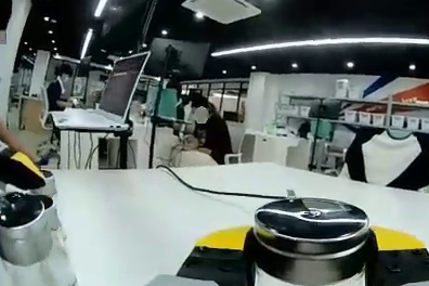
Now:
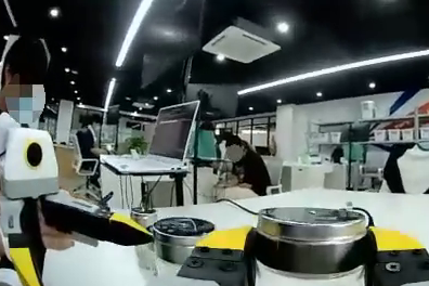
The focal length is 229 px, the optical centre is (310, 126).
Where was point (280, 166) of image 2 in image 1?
[242, 133]
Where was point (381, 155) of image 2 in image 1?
[348, 136]
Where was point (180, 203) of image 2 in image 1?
[123, 164]
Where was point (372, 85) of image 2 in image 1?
[350, 64]
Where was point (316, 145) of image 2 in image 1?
[285, 117]
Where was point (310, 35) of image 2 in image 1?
[294, 4]
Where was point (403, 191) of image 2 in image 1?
[365, 178]
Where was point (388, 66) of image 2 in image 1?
[369, 48]
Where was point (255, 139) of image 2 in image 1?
[225, 103]
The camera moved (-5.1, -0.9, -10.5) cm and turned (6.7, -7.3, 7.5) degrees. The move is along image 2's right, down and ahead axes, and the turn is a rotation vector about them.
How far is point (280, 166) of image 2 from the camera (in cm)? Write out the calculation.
Match in image 1: (242, 133)
Lens distortion: small
Without the rotation = (242, 133) rotated by (-6.7, 7.3, -7.5) degrees = (275, 166)
Parallax in x = 275 - 280 = -5 px, too small to triangulate
Depth ≈ 255.5 cm
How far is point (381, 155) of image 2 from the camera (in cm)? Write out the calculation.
Match in image 1: (348, 136)
Lens distortion: small
Without the rotation = (348, 136) rotated by (-6.7, 7.3, -7.5) degrees = (382, 157)
Parallax in y = 157 - 155 = 2 px, too small to triangulate
Depth ≈ 507.4 cm
